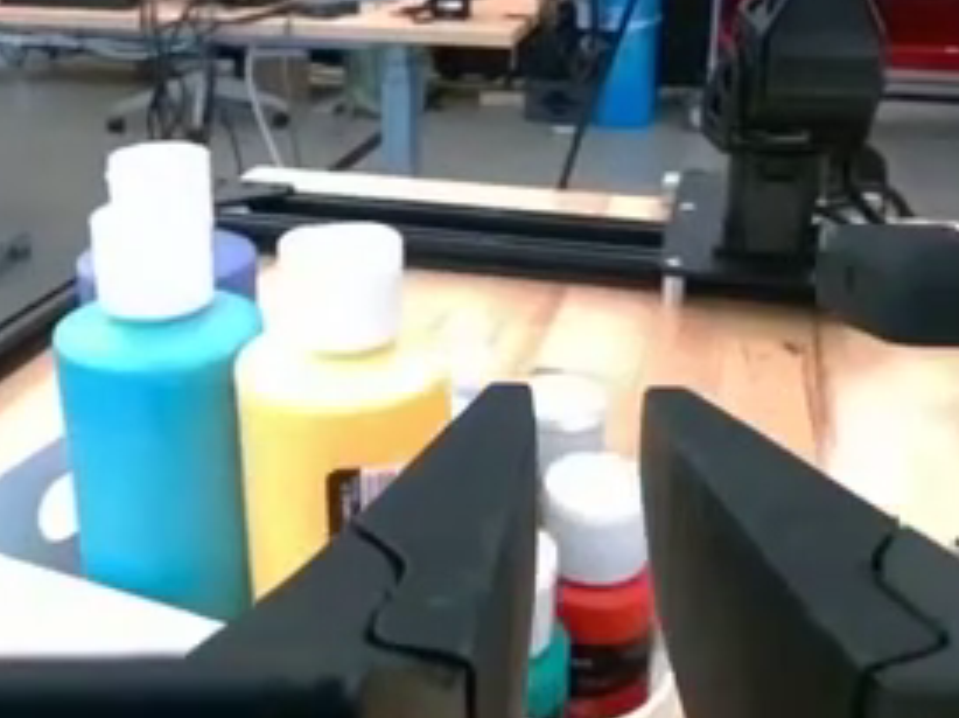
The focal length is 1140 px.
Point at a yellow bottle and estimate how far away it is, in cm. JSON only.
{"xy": [344, 394], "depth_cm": 24.0}
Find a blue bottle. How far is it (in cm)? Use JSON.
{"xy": [148, 344], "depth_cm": 25.8}
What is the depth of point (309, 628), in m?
0.06
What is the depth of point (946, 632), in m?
0.06
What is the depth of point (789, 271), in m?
0.65
